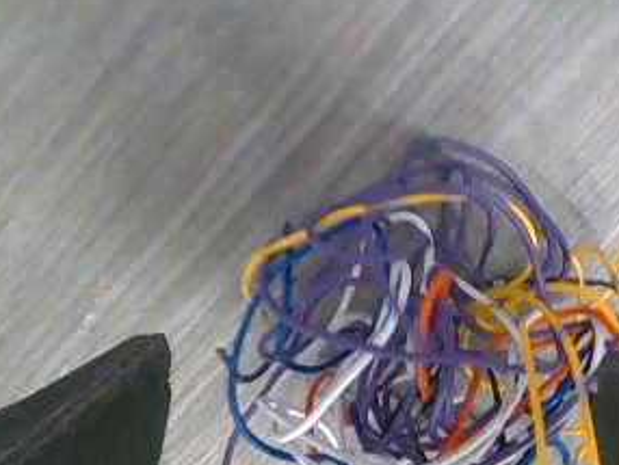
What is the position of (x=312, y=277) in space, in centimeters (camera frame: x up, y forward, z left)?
(-1.1, 21.2, -0.1)

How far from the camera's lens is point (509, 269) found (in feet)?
0.70

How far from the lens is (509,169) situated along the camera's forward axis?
0.20 meters

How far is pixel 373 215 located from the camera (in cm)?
20.5

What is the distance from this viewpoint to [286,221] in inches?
8.27

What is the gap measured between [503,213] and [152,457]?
0.11 m

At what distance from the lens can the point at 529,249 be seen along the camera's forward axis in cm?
20.6

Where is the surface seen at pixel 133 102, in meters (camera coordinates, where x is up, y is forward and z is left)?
(0.030, 0.201, 0.040)

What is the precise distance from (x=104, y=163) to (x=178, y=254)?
0.03 m

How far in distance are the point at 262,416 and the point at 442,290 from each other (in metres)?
0.06

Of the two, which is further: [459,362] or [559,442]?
[559,442]

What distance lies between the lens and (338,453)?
8.03 inches

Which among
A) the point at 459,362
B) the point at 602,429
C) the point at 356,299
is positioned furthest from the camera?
the point at 356,299

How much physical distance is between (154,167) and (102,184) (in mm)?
13

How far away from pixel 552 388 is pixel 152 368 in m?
0.10

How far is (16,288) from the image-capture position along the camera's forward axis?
0.22 m

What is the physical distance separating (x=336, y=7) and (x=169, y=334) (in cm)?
9.2

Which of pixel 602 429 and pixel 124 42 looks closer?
pixel 602 429

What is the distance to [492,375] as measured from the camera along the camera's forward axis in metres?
0.20

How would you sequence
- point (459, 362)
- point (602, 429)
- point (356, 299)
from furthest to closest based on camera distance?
point (356, 299) > point (459, 362) > point (602, 429)

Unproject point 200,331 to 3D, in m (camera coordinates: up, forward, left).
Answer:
(-0.026, 0.221, 0.028)

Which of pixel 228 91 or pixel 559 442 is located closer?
pixel 228 91

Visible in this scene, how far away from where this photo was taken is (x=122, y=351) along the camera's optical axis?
5.60 inches
